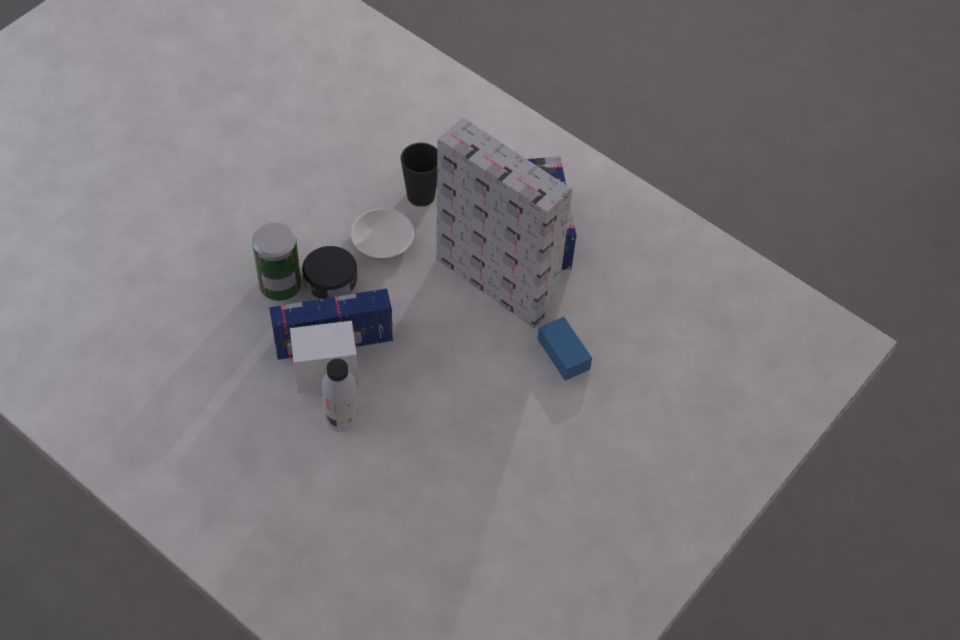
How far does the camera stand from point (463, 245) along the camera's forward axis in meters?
2.186

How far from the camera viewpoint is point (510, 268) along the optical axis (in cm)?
213.5

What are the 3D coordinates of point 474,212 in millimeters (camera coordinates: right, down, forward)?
(-8, -158, 2100)

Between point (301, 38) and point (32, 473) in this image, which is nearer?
point (301, 38)

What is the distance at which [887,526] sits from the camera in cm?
289.4

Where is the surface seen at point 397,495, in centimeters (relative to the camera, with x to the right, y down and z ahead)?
(-11.8, 25.1, 203.9)

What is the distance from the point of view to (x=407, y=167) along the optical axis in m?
2.308

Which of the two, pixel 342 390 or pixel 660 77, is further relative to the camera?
pixel 660 77

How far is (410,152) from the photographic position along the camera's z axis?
229.2 centimetres

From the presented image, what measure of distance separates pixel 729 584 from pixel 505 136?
3.352ft

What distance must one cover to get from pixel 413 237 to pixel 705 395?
1.719 ft

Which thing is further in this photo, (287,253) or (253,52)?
(253,52)

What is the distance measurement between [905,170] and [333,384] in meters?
1.937

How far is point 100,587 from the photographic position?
2.765 meters

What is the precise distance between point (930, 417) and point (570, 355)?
4.039 ft

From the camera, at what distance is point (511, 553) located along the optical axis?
199.4 centimetres

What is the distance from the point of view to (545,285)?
6.999 feet
